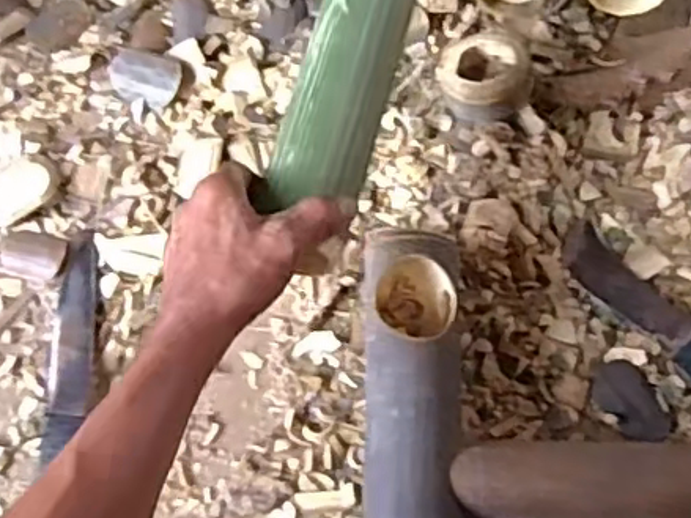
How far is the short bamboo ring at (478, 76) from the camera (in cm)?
76.6
